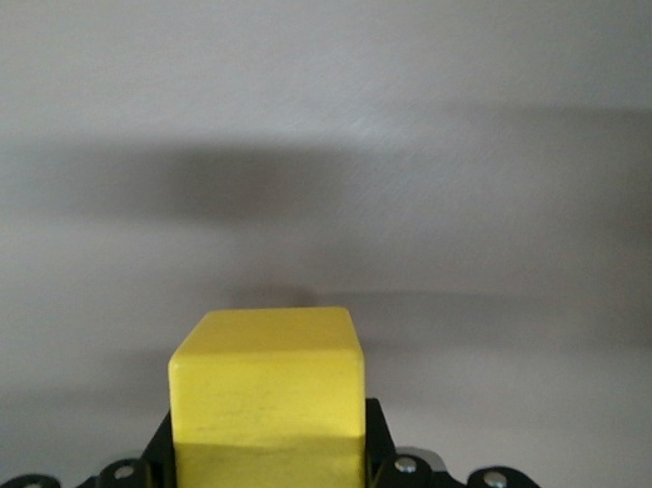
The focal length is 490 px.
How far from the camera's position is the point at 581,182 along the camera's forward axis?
8.06 inches

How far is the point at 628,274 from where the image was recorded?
8.31 inches

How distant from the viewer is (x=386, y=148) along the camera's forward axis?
198 millimetres

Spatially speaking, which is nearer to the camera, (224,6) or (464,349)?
(224,6)

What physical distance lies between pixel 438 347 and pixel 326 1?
149 millimetres

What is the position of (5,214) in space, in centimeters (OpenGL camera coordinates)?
(-13.1, 1.2, -19.2)

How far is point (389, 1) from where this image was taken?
191mm

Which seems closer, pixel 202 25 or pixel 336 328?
pixel 336 328

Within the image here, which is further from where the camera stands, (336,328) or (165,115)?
(165,115)

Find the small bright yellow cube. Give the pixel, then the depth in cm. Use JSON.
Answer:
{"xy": [265, 417], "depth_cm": 12.8}

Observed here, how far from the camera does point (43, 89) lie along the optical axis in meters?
0.187

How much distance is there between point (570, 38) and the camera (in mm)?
197

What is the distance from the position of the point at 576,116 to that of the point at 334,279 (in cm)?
11.9

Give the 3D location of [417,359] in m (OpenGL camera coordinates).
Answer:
(0.039, -0.050, -0.210)

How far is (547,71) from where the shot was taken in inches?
7.79

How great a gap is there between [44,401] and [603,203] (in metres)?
0.253

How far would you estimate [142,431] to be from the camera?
0.681 ft
